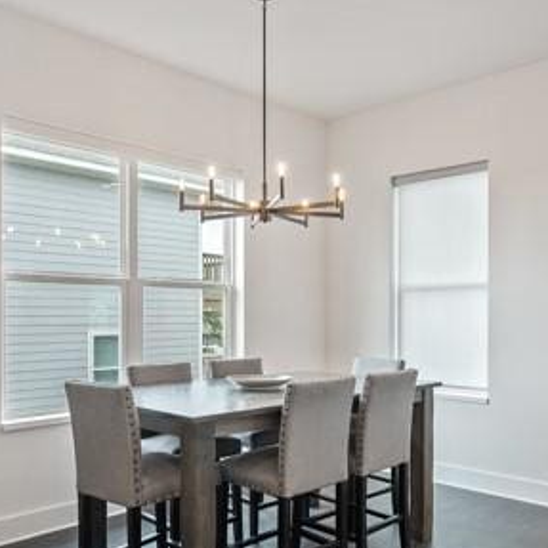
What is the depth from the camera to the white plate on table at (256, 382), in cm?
321.5
